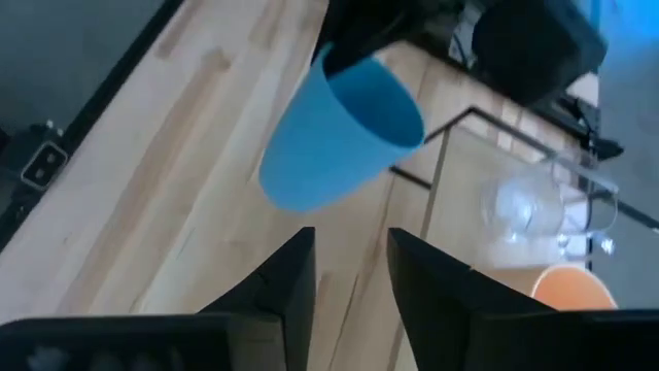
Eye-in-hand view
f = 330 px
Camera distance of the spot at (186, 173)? 40.3 centimetres.
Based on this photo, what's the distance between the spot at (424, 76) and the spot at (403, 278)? 53.5 centimetres.
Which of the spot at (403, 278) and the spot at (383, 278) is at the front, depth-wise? The spot at (403, 278).
